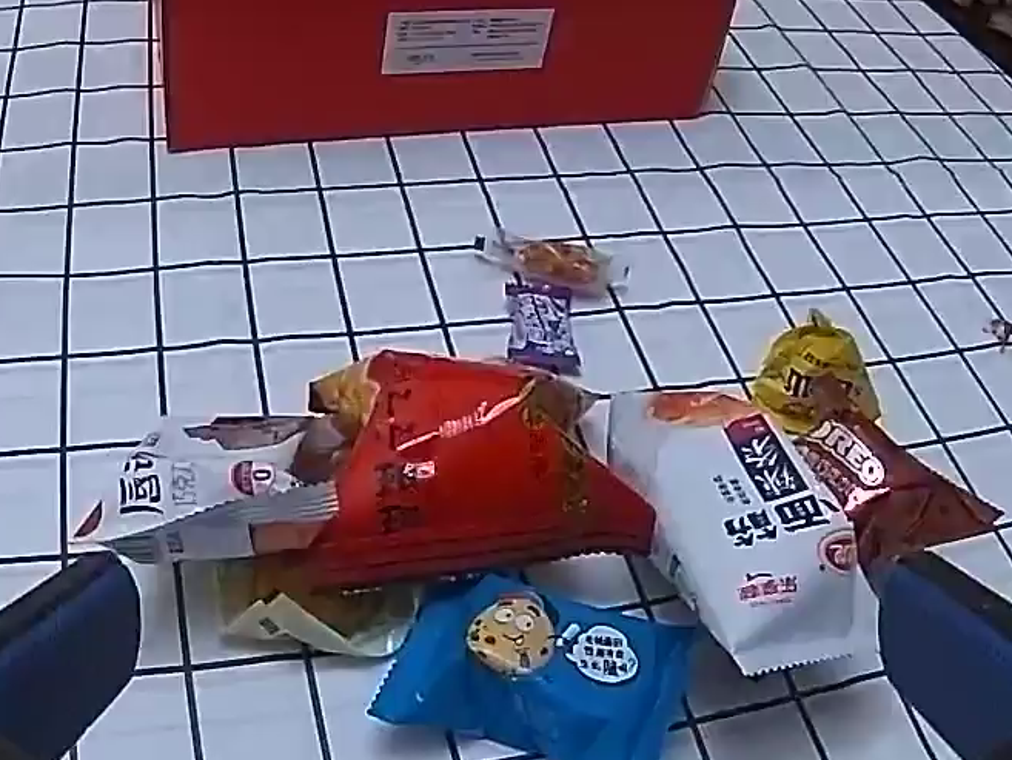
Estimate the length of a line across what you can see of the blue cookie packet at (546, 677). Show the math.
Actual span: about 8.2 cm
Opposite edges: (410, 622), (671, 728)
Span in the image = sqrt((671 - 410)^2 + (728 - 622)^2) = 282 px
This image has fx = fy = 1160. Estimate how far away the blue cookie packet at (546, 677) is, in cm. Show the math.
Distance from the camera = focal length * actual span / span in the image = 1160 * 8.2 / 282 = 33.7 cm
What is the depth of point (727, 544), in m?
0.33
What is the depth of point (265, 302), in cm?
46.0
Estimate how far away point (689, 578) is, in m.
0.32
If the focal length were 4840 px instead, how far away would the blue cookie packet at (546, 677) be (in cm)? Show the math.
Distance from the camera = focal length * actual span / span in the image = 4840 * 8.2 / 282 = 140.7 cm
